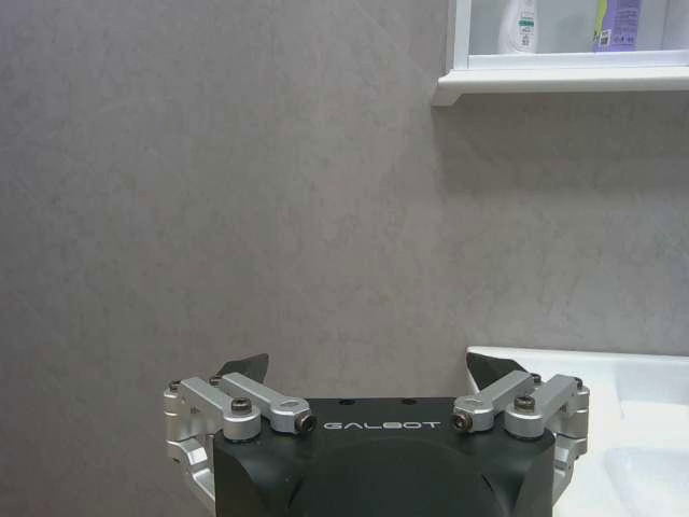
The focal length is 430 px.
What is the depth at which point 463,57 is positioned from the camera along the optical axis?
49.1 cm

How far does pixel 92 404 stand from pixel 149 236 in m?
0.342

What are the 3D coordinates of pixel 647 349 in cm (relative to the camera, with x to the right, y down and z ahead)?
(45.5, 12.7, 64.1)

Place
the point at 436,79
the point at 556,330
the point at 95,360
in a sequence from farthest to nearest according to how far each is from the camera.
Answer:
1. the point at 95,360
2. the point at 556,330
3. the point at 436,79

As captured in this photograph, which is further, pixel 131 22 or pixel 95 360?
pixel 95 360

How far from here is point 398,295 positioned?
0.674 metres

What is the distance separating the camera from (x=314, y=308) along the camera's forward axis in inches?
27.34

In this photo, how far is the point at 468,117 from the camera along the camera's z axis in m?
0.609

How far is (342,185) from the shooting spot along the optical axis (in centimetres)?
65.1

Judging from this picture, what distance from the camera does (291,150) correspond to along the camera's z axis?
2.124ft

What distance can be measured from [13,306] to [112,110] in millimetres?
397

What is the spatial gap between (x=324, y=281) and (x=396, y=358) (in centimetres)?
17.2

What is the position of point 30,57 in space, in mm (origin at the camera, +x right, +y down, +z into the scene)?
(-491, -322, 652)

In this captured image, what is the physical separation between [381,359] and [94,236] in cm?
52.0

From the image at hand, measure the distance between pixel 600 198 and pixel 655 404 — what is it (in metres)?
0.312

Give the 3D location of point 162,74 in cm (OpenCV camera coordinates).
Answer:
(-28.2, -29.0, 64.1)

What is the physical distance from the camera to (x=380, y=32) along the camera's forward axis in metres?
0.603

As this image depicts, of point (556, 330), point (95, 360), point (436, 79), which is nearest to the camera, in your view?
point (436, 79)

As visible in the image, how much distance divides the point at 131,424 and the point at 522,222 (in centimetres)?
75.8

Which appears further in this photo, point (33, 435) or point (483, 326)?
point (33, 435)

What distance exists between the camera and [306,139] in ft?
2.109

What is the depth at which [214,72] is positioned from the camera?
634 millimetres

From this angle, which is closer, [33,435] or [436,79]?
[436,79]
